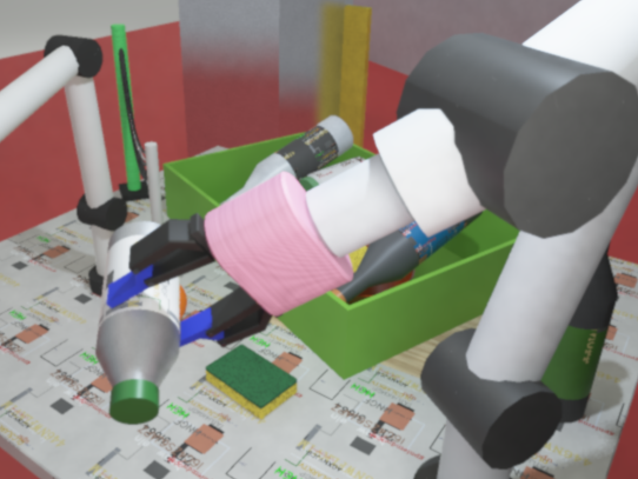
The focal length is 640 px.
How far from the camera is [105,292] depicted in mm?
436

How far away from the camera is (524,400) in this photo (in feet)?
1.958

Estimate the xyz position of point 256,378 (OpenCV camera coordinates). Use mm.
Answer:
(-86, 189, 883)

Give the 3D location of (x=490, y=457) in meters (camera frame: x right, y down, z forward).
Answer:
(0.156, 0.200, 0.615)

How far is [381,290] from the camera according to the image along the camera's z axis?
3.656ft

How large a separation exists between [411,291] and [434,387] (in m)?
0.285

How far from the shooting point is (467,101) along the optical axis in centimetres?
34.5

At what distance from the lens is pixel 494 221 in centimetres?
113.8

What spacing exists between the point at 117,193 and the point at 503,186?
123.4 cm

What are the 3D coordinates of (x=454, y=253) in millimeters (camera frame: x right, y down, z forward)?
(256, 26, 1239)

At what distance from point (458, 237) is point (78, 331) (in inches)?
27.24

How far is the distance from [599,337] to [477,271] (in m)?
0.235

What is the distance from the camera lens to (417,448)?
0.823 m

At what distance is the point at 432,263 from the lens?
1.208m

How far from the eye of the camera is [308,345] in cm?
98.0

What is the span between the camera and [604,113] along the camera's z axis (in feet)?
1.089
